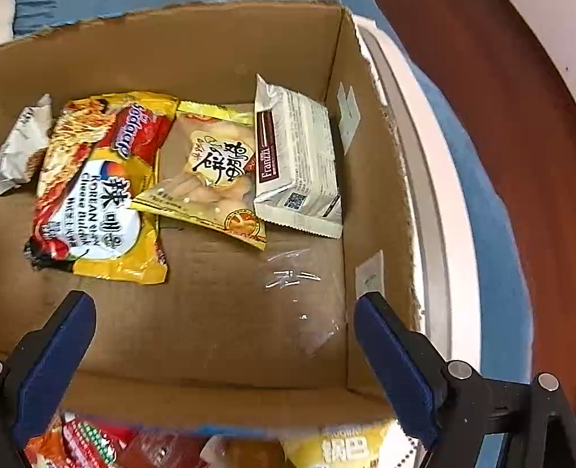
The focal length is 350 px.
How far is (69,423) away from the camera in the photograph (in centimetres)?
21.5

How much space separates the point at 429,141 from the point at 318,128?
0.337 feet

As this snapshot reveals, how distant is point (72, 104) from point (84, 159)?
0.077 meters

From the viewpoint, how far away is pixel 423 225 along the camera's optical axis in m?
0.259

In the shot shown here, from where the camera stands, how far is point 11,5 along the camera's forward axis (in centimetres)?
81.6

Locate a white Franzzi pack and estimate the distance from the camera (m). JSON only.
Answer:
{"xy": [298, 164], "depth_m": 0.232}

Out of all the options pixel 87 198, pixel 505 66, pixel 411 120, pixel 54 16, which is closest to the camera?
pixel 87 198

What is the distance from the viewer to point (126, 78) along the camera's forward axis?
0.833 feet

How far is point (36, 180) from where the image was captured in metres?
0.248

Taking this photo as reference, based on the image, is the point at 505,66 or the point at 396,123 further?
the point at 505,66

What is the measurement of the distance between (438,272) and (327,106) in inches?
6.18

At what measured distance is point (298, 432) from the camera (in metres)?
0.127

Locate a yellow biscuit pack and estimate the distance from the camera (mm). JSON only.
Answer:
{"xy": [215, 170], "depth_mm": 249}

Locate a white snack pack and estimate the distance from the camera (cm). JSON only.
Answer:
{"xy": [20, 147], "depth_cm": 22.3}

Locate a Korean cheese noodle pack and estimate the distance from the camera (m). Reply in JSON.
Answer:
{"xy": [100, 193], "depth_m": 0.226}

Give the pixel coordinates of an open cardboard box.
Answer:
[376, 164]

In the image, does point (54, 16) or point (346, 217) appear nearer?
point (346, 217)

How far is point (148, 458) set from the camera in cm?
20.9

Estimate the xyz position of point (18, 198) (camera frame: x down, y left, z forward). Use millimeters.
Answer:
(-25, 230, 241)

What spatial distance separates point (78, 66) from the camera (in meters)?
0.230

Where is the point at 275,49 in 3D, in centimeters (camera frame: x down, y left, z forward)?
(-13.8, 0.6, 24.3)

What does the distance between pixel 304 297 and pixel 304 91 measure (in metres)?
0.170
